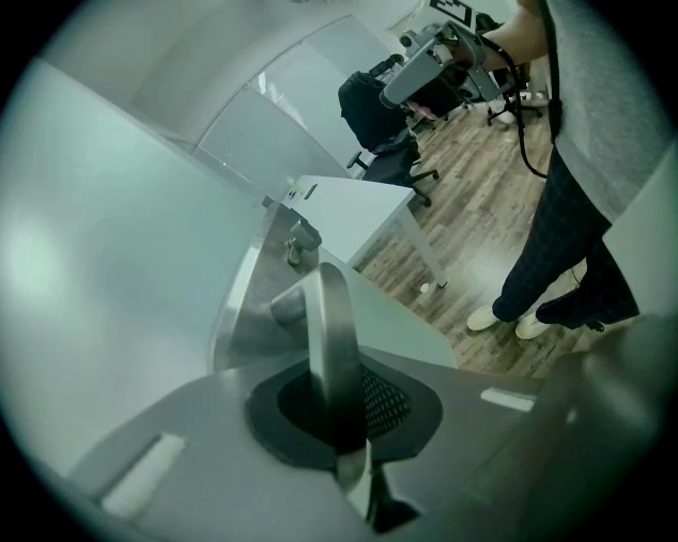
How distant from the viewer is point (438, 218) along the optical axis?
103.6 cm

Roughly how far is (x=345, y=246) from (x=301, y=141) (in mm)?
2221

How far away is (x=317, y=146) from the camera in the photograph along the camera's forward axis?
6.291 feet

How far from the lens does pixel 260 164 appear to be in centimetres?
180.1

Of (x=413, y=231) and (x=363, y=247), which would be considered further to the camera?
(x=413, y=231)

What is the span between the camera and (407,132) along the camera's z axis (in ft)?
2.79

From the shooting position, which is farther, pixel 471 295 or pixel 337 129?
pixel 337 129

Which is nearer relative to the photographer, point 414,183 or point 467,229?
point 467,229

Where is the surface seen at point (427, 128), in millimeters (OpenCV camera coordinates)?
(1227, -1969, 1597)

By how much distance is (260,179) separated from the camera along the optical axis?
6.239 ft

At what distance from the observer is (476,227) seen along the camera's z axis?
31.91 inches

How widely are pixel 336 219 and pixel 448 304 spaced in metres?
0.75

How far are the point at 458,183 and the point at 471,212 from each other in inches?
13.50

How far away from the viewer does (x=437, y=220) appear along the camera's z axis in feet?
3.41

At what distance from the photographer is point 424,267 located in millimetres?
975

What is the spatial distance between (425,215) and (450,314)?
0.79 metres

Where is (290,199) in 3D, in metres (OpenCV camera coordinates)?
(-0.537, -0.791, 1.633)
